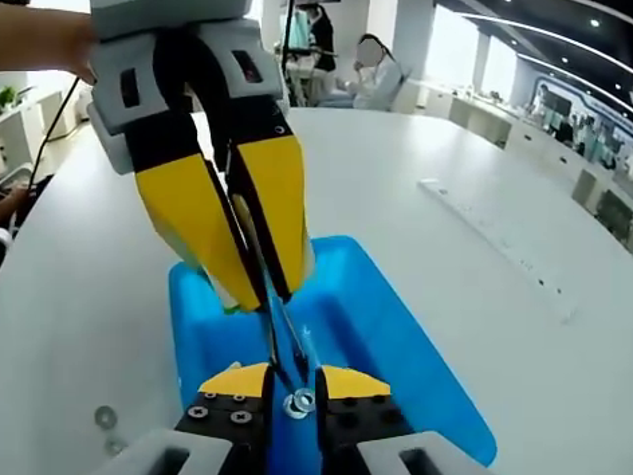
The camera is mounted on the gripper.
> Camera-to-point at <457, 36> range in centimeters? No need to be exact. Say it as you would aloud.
three hundred sixty centimetres
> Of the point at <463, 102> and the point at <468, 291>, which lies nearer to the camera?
the point at <468, 291>
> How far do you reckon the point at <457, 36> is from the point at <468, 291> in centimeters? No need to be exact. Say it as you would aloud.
five hundred forty-five centimetres
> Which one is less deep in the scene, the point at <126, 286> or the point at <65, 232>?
the point at <126, 286>
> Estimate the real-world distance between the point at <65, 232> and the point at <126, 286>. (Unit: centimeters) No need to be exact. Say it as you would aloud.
fourteen centimetres
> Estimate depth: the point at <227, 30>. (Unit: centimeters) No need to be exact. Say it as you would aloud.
ten centimetres
